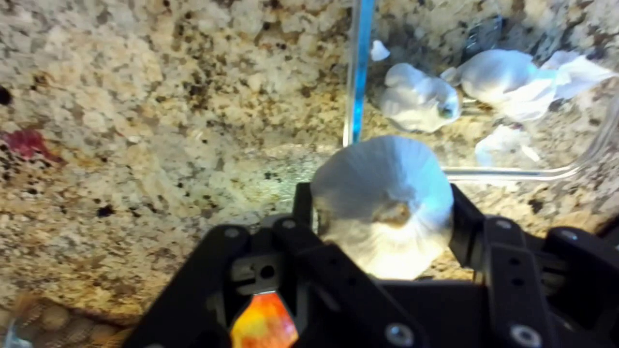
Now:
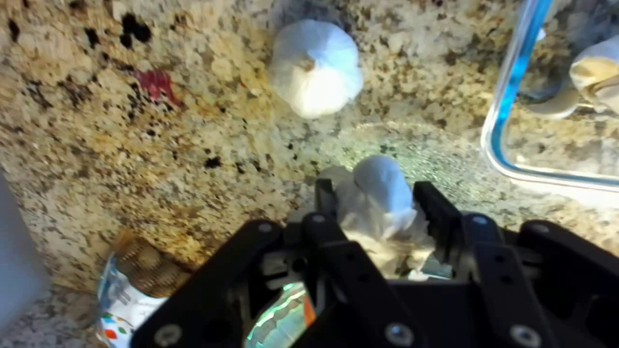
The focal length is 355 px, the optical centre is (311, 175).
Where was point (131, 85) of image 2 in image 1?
[1, 147]
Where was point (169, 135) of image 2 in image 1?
[53, 190]
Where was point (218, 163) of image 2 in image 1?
[111, 211]
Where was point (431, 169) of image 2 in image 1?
hidden
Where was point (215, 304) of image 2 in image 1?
on the gripper
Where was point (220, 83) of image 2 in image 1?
[95, 135]
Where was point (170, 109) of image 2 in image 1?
[48, 165]
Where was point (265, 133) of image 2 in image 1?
[152, 176]
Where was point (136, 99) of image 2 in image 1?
[8, 160]
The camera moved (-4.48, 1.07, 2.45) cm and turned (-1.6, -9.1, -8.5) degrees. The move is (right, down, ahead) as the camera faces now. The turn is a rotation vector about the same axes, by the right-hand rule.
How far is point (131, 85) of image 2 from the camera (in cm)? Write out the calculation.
Same point in image 1: (1, 147)
Lens distortion: small
With the camera's turn undone = (1, 147) rotated by (1.6, 9.1, 8.5) degrees = (95, 104)
Parallax in x = 95 − 131 = -36 px
Pixels from centre = 95 − 311 = -216 px
Depth = (focal length × move right − pixels from centre × move ahead) / parallax = (355 × (-4.48) − (-216) × 2.45) / (-36) = (-1590.4 − (-529.2)) / (-36) = -1061.2 / (-36) = 29.5 cm
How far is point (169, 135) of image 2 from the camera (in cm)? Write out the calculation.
Same point in image 1: (53, 190)
Lens distortion: small
With the camera's turn undone = (53, 190) rotated by (1.6, 9.1, 8.5) degrees = (132, 148)
Parallax in x = 132 − 169 = -37 px
Pixels from centre = 132 − 311 = -179 px
Depth = (focal length × move right − pixels from centre × move ahead) / parallax = (355 × (-4.48) − (-179) × 2.45) / (-37) = (-1590.4 − (-438.55)) / (-37) = -1151.85 / (-37) = 31.1 cm
